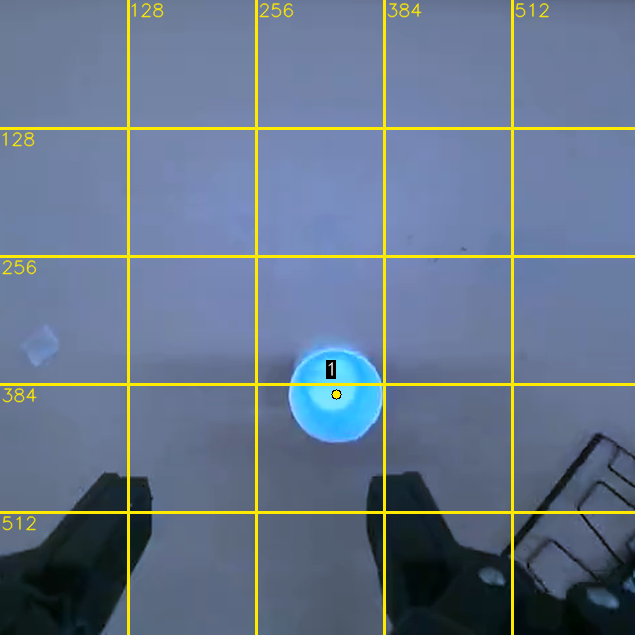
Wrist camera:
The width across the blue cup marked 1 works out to 9.6 cm.
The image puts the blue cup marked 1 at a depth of 55.9 cm.
